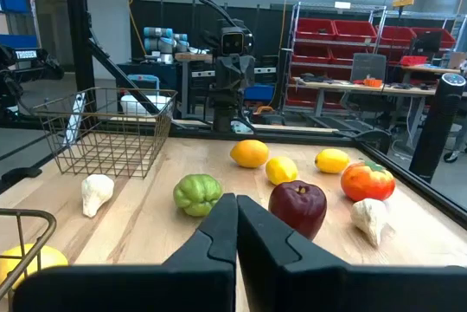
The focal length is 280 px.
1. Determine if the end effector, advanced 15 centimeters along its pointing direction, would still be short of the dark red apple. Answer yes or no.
yes
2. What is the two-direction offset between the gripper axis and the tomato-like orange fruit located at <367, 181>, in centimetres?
right 24.2, then down 13.9
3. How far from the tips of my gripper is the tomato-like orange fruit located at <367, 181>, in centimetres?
42.0
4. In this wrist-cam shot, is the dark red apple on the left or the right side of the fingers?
right
